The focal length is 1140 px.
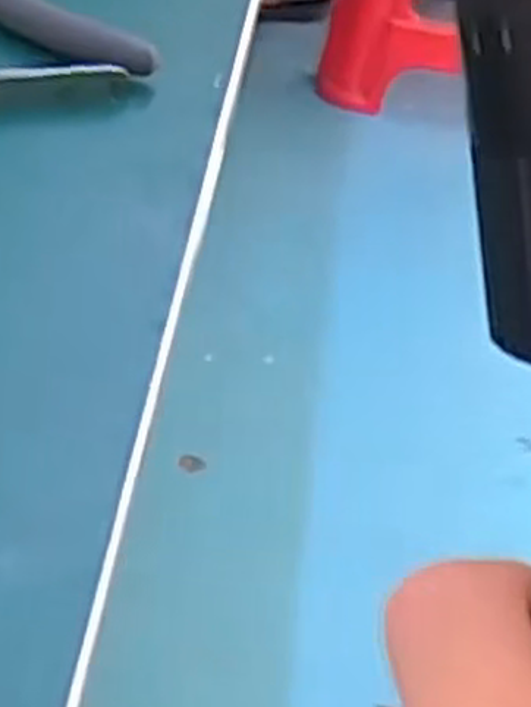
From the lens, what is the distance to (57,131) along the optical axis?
0.298 m

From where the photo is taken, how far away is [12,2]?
1.065 feet

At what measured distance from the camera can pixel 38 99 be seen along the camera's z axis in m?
0.297

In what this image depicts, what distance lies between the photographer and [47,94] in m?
0.298
